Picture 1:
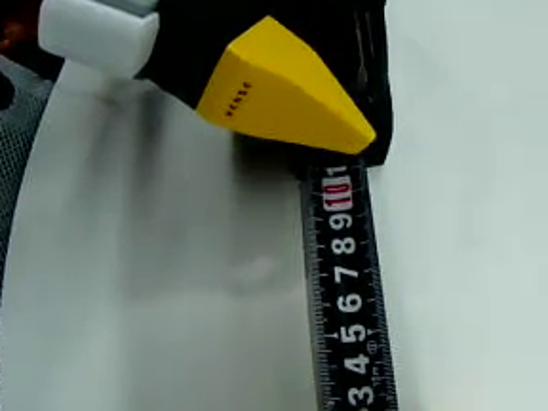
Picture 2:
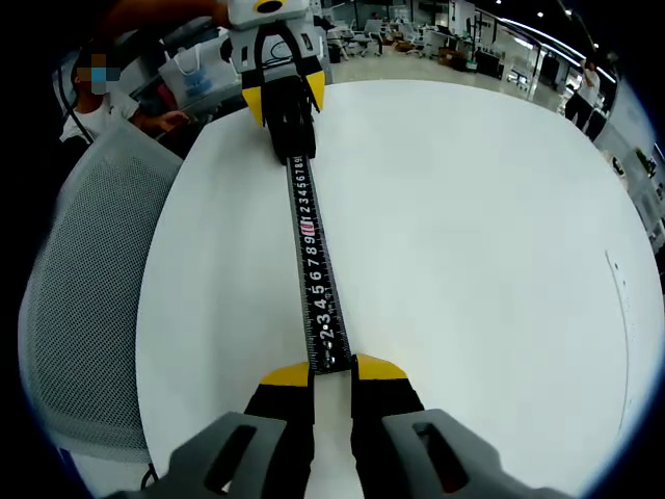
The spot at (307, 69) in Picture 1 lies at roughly 4.0 inches from the camera.
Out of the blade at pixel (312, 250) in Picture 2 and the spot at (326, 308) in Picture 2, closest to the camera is the spot at (326, 308) in Picture 2.
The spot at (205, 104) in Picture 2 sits 24.7 inches from the camera.
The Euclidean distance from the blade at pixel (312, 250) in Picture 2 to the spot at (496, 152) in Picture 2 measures 10.3 inches.
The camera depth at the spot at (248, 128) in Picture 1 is 4.4 inches.
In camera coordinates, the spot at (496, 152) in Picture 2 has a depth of 8.0 inches.
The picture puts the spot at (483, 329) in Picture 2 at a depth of 4.8 inches.
